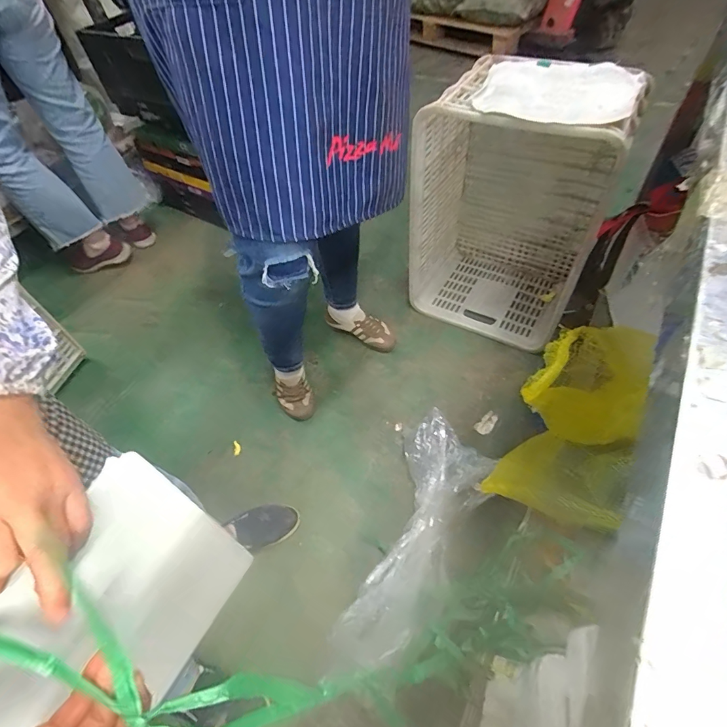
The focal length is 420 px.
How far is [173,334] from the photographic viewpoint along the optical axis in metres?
1.429

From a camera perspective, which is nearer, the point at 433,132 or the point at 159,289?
the point at 433,132

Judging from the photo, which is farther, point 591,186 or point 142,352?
point 142,352

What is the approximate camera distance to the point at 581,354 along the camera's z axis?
0.670 m

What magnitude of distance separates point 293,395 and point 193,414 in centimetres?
31.1

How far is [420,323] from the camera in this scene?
4.482ft

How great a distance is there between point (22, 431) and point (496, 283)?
4.494 ft

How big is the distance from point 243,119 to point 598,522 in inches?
29.55

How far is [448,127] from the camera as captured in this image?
1108mm

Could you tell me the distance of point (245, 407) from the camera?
3.949 ft

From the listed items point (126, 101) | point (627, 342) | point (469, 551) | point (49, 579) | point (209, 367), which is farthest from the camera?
point (126, 101)

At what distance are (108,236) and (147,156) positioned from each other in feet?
1.465

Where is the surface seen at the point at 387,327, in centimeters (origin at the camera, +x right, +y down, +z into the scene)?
(7.6, -11.6, 134.1)

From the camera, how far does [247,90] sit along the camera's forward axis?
0.556m

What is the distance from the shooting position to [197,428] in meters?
1.161

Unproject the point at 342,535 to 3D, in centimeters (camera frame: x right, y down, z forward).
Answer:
(-4.7, 39.2, 95.7)

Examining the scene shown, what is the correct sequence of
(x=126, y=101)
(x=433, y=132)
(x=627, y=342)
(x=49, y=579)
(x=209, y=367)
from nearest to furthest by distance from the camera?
1. (x=49, y=579)
2. (x=627, y=342)
3. (x=433, y=132)
4. (x=209, y=367)
5. (x=126, y=101)

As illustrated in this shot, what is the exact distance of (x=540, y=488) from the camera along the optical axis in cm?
68.0

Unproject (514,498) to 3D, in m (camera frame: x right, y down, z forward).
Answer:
(0.250, 0.223, 0.694)

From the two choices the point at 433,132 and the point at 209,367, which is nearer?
the point at 433,132

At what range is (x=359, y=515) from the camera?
3.189 feet

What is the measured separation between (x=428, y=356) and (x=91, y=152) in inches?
57.32

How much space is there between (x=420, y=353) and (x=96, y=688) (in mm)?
1094
